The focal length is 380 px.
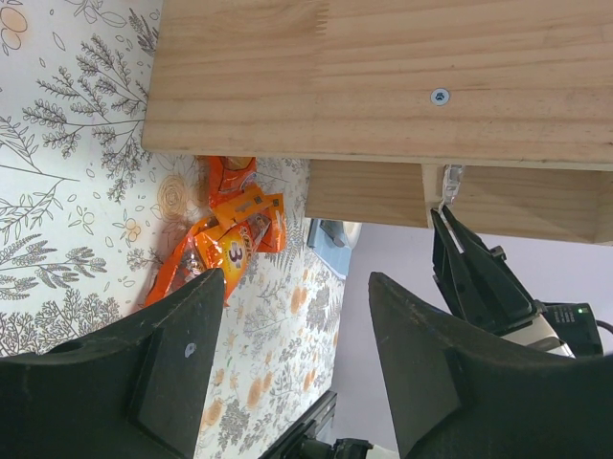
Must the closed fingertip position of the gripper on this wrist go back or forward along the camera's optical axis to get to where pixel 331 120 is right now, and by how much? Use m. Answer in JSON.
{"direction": "forward", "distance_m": 0.084}

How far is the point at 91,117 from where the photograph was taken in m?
0.238

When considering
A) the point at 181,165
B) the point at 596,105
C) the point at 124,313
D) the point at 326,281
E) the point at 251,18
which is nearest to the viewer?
the point at 596,105

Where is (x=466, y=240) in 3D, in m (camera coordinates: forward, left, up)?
(0.365, -0.164, -0.007)

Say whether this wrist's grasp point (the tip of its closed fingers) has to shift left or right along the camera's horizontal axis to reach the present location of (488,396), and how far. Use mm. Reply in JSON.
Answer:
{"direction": "right", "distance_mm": 30}

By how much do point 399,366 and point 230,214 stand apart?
0.285 m

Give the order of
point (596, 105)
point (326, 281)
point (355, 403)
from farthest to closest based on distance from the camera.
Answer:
point (355, 403)
point (326, 281)
point (596, 105)

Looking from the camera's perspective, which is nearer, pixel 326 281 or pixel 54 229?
pixel 54 229

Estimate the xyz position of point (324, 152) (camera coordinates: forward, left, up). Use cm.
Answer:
(23.4, -1.6, 5.0)

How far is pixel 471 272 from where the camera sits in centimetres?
36.0

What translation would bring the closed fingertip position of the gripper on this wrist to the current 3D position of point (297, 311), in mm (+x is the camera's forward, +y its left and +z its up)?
(505, 1, -118)

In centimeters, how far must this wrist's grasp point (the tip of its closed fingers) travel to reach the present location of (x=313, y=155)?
11.4

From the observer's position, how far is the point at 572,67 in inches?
7.54

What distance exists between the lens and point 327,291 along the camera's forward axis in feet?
2.713

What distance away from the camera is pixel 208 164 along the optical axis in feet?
1.193

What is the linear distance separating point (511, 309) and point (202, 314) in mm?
321

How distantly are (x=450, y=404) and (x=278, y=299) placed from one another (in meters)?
0.505

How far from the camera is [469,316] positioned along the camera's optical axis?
1.156 feet

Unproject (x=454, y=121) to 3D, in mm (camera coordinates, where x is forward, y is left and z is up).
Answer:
(209, -87, 62)

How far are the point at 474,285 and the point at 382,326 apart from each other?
271 mm

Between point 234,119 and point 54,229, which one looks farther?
point 234,119

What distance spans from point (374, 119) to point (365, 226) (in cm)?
82.7

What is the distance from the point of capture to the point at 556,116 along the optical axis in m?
0.192

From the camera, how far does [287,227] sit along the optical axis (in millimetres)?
573

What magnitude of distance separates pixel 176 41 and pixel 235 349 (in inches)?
13.15

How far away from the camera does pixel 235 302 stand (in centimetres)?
44.1

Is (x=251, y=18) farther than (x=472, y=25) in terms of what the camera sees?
Yes
